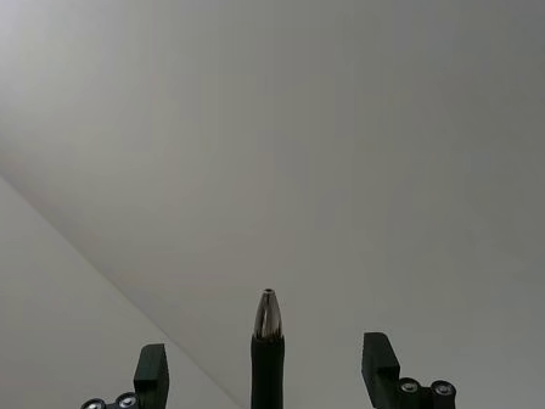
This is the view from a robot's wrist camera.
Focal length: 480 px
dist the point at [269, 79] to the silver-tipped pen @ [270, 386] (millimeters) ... 258
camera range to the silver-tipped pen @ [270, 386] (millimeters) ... 149
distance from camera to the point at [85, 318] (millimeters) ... 804
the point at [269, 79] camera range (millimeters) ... 359
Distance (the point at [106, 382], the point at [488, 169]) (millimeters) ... 706
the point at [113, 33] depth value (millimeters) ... 430
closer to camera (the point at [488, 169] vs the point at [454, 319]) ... point at [488, 169]
